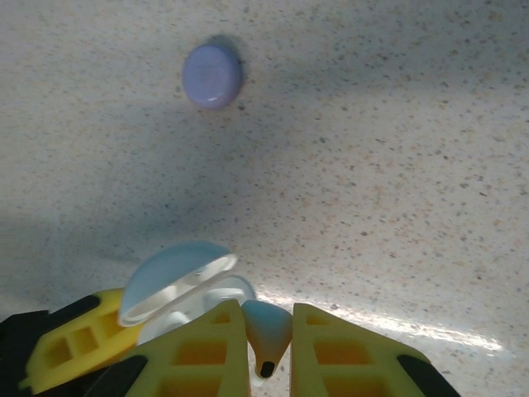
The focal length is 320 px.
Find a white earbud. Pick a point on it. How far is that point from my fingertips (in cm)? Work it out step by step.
Where the fingertips would meet: pixel (270, 322), depth ≈ 9.3 cm
White earbud: pixel (266, 328), depth ≈ 8.3 cm
Ahead = object depth - fingertip depth = 8.3 - 9.3 = -1.0 cm
Right of the fingertips ≈ -0.1 cm
Down from the fingertips ≈ -0.2 cm
Total distance = √(ahead² + right² + down²) = √((-1.0)² + (-0.1)² + (-0.2)²) = 1.0 cm
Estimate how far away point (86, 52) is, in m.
0.318
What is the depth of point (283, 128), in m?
0.248
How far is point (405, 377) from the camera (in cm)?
5.5
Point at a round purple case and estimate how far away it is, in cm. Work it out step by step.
Pixel: (212, 74)
Edges: (212, 43), (212, 109)
Apparent span = 109 - 43 = 66 px
Real span ≈ 4.8 cm
Distance from the camera = focal length · real span / apparent span = 320 · 4.8 / 66 = 23.3 cm
